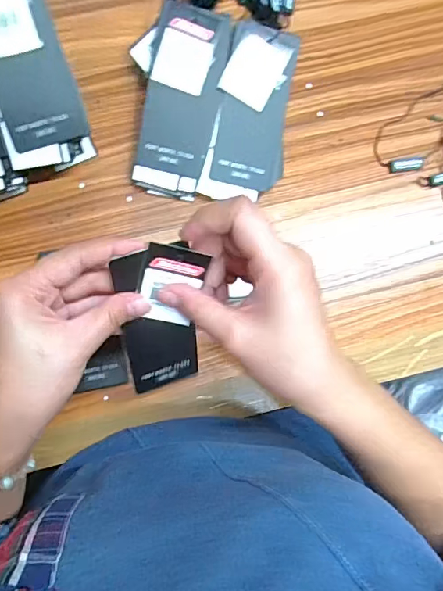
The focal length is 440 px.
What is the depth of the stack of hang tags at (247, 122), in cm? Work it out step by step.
Opposite edges: (257, 22), (220, 200)
Real span ≈ 13.9 cm
Span in pixels = √((257 − 220)² + (200 − 22)²) = 182 px
Distance = focal length × real span / span in pixels = 440 × 13.9 / 182 = 33.6 cm
